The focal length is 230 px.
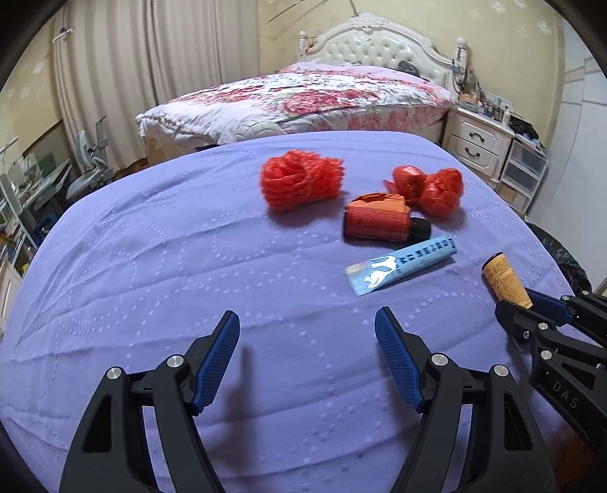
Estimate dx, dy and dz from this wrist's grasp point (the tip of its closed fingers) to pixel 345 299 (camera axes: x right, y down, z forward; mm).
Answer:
(25, -7, 12)

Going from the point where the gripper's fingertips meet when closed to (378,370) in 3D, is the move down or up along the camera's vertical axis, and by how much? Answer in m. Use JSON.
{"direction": "down", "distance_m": 0.028}

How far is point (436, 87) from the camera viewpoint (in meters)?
1.082

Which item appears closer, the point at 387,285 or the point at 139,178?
the point at 387,285

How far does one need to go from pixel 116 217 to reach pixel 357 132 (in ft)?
1.276

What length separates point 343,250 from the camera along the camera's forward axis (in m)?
0.171

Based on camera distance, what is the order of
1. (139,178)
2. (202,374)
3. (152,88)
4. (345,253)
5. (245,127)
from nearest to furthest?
(202,374) → (345,253) → (139,178) → (245,127) → (152,88)

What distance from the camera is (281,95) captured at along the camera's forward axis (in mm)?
580

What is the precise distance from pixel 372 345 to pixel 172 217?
0.217m

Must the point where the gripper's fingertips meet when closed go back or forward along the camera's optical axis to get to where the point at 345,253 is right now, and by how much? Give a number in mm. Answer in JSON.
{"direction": "forward", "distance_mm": 38}

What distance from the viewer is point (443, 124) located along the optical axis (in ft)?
4.215

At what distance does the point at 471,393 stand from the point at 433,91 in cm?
160.8

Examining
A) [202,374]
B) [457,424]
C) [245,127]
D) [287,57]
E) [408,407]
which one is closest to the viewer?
[457,424]

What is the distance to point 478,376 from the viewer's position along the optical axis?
6.3 cm

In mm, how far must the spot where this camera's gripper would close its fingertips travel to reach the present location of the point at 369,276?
51

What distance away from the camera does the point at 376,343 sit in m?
0.122

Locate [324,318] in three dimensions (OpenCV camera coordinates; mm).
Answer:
(11, 38, 134)

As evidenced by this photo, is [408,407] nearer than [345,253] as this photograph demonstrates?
Yes

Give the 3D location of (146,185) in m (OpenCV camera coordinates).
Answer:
(-0.234, -0.101, 0.270)

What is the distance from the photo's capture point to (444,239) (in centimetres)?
15.6

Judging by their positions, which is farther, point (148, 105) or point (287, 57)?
point (287, 57)

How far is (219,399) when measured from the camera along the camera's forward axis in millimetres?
102

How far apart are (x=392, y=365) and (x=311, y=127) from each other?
22.82 inches

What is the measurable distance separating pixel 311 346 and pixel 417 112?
4.012ft

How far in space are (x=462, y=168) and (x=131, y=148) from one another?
282.3 centimetres

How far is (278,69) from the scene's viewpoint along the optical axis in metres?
2.370

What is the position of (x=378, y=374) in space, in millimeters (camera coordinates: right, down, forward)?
(39, 64, 110)
